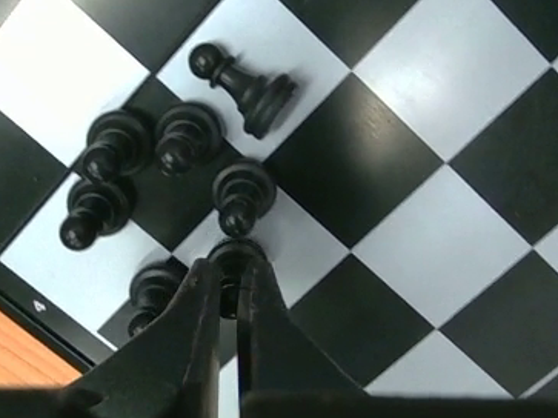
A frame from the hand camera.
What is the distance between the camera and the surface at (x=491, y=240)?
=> Around 6.4 in
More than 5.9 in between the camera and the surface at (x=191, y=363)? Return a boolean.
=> False
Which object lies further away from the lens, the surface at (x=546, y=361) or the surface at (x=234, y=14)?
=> The surface at (x=546, y=361)
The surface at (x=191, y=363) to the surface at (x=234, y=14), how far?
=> Around 3.4 in
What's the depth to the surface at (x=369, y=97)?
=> Around 6.0 in
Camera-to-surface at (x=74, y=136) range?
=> Around 6.2 in
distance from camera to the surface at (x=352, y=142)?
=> Around 6.1 in
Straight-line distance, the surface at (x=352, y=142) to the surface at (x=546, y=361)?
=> Around 3.1 in
